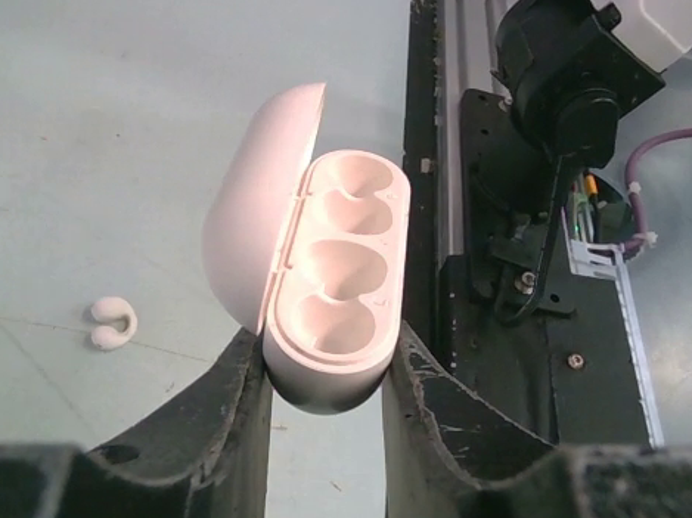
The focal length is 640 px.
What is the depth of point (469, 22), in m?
0.58
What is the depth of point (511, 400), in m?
0.35
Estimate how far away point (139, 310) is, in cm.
33.7
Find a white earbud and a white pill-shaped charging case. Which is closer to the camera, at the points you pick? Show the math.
White earbud: pixel (111, 309), depth ≈ 32.5 cm
White pill-shaped charging case: pixel (306, 223), depth ≈ 12.9 cm
Comparison: 12.9 < 32.5
Closer to the camera: white pill-shaped charging case
